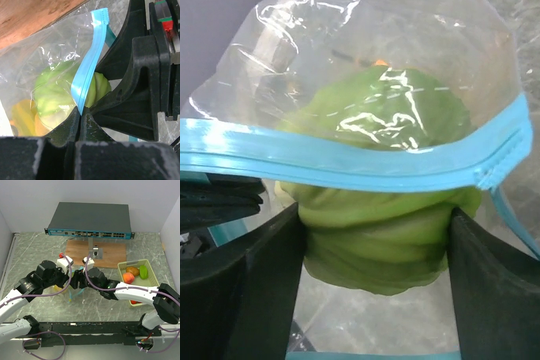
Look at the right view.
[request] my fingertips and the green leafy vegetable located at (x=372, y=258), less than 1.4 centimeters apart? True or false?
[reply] False.
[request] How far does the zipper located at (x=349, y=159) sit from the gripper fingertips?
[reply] My estimate: 56 millimeters.
